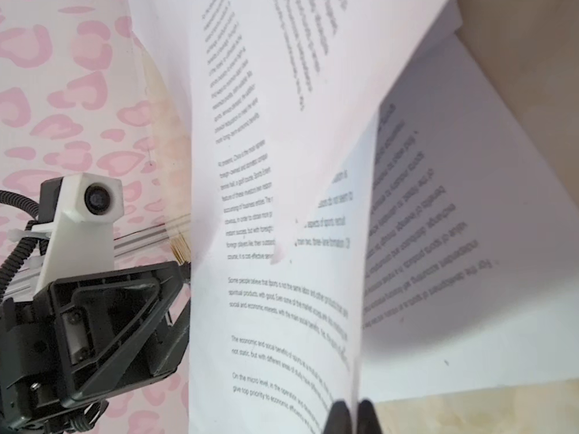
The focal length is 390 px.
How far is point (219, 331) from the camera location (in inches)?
7.97

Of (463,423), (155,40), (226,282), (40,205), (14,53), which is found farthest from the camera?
(14,53)

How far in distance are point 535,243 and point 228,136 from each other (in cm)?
12.9

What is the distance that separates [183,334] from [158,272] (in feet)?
0.146

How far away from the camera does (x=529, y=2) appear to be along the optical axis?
7.7 centimetres

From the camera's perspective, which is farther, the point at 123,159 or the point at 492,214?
the point at 123,159

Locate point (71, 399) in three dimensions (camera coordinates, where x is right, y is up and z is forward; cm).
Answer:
(-11.5, -9.2, 23.5)

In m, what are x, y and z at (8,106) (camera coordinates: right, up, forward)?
(-0.365, 0.140, 0.574)

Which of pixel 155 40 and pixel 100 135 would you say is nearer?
pixel 155 40

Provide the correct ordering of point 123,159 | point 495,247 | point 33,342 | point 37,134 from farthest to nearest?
point 123,159, point 37,134, point 33,342, point 495,247

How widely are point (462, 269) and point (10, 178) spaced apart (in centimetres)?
75.1

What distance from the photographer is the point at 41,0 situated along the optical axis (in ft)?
1.552

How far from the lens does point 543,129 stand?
0.084 m

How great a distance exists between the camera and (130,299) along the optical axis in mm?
262

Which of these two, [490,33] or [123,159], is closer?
[490,33]

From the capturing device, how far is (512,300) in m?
0.108

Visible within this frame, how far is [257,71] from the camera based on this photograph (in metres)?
0.144

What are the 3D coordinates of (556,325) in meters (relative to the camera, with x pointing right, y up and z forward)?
(0.074, -0.028, 0.097)

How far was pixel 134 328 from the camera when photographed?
238 mm

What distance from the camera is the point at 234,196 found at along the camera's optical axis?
0.587 ft

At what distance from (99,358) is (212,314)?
7.5 cm

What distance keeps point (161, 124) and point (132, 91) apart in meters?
0.102

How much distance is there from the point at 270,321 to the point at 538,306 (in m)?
0.098
